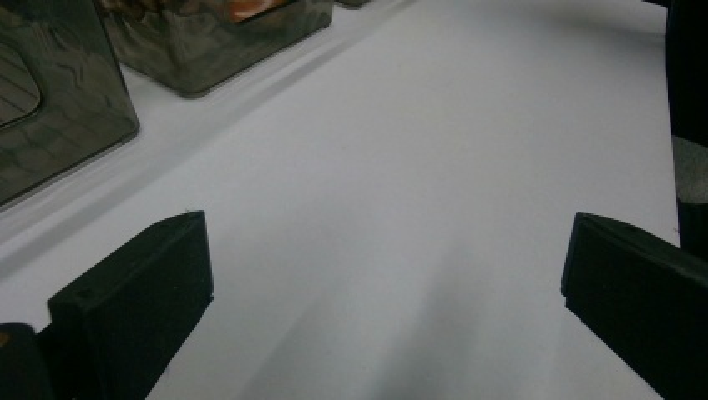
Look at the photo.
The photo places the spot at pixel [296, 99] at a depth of 0.22 meters.
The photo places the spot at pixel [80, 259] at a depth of 0.14 meters.
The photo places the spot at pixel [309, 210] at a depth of 0.17 meters.
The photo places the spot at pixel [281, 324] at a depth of 0.13 meters.
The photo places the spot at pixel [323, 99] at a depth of 0.23 meters.
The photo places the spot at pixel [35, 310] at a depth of 0.12 meters.
